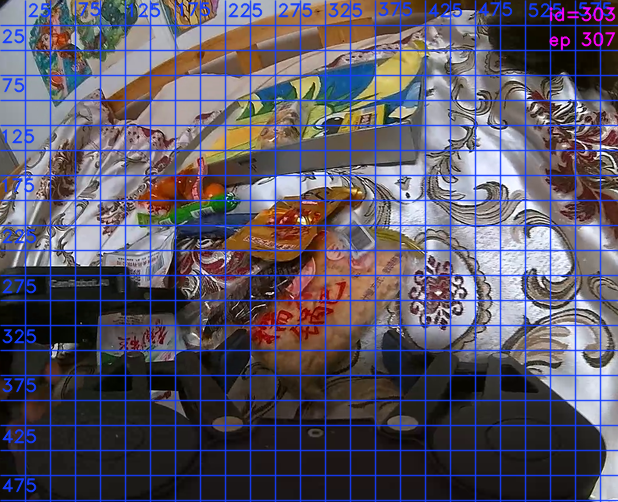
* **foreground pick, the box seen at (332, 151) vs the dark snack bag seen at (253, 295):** The dark snack bag.
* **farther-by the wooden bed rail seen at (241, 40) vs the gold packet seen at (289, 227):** 33.6 cm.
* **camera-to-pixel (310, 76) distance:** 43.7 cm.
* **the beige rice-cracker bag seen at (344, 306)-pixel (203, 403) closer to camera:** Pixel (203, 403).
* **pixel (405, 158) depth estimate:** 23.0 cm.
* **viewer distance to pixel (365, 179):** 23.8 cm.
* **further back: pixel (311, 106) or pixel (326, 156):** Pixel (311, 106).
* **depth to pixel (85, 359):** 19.6 cm.
